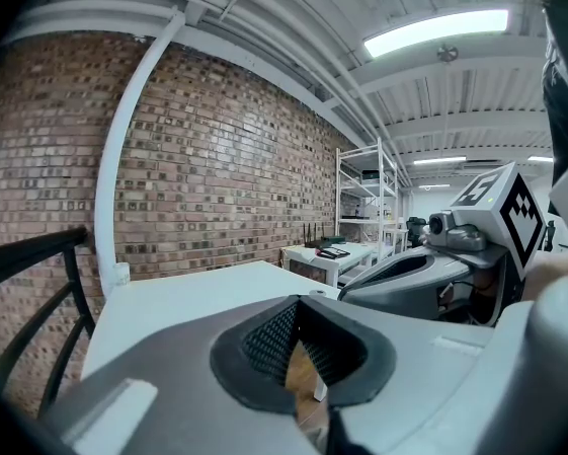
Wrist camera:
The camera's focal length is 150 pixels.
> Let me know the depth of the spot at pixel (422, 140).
3.04 m
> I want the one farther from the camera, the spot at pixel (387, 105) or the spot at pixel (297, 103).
the spot at pixel (387, 105)
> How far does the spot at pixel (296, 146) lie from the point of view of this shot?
1.47 m
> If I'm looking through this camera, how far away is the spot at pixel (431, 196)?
4.04 m
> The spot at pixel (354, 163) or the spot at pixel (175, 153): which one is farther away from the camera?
the spot at pixel (354, 163)
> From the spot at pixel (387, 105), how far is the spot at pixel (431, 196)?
4.20 m
